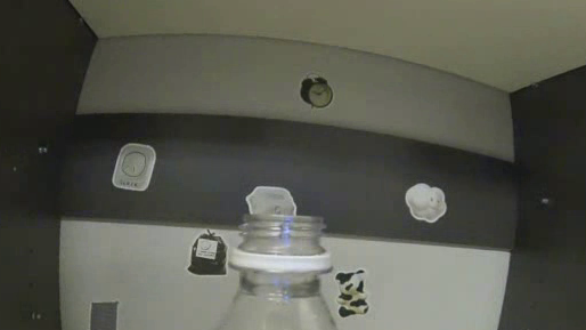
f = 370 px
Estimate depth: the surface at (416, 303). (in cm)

Its depth is about 32.3 cm.

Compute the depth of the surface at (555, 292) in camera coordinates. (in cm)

Depth: 27.1 cm.

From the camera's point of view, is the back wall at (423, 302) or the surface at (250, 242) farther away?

I'd go with the back wall at (423, 302).

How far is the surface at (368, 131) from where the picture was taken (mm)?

About 354 mm.

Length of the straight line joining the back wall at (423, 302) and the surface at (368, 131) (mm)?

Estimated: 199 mm.

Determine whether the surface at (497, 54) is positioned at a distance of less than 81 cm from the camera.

yep

